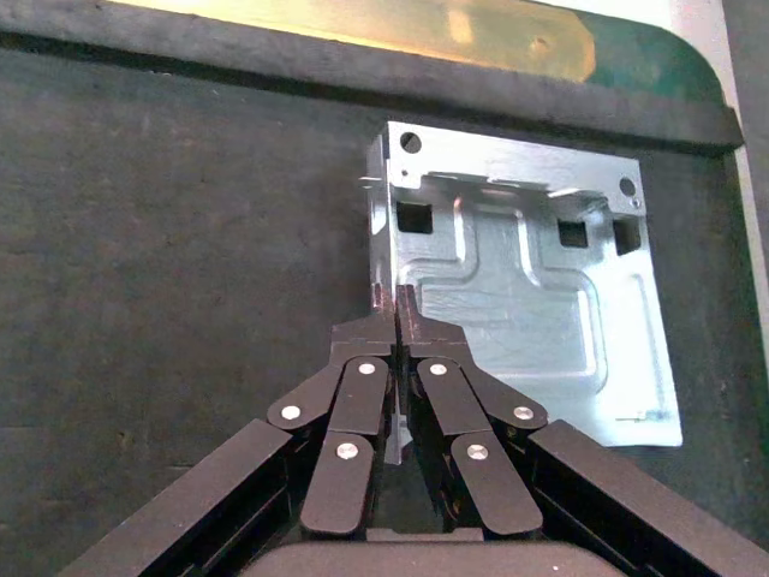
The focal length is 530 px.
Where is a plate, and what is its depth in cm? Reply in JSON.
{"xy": [537, 296], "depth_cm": 18.9}
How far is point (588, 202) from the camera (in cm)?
19.4
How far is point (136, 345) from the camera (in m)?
0.178
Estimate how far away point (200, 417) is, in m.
0.176
